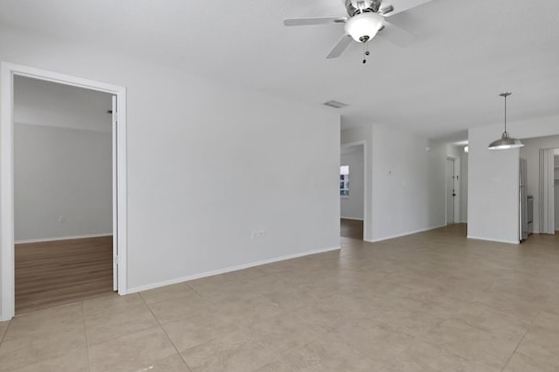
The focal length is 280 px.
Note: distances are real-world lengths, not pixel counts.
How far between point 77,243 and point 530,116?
9582 millimetres

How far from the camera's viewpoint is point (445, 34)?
2.53 m

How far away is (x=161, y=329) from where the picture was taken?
2304 mm

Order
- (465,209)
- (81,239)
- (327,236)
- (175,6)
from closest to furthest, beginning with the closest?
1. (175,6)
2. (327,236)
3. (81,239)
4. (465,209)

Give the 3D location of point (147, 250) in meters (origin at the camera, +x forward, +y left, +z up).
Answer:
(3.22, 1.51, -0.75)

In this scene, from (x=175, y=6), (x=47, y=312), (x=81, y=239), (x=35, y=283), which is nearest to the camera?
(x=175, y=6)

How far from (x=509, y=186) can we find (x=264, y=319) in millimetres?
6073

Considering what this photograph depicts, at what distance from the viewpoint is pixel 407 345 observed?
1.97 meters

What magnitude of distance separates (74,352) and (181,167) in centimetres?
205

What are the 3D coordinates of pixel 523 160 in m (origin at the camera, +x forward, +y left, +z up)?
(6.23, -5.67, 0.60)

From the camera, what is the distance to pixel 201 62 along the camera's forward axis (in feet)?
10.6

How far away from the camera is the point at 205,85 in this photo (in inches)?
145

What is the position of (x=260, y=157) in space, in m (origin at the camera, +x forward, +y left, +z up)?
(4.18, 0.28, 0.43)

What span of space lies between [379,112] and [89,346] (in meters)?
5.19

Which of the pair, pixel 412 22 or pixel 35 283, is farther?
pixel 35 283

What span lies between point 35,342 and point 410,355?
9.13 feet

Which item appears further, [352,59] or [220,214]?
[220,214]

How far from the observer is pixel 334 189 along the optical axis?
5.11 meters

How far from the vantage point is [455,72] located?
10.9ft

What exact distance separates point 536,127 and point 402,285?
16.0ft

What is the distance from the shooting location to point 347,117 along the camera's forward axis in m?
5.50

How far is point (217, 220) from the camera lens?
3745mm
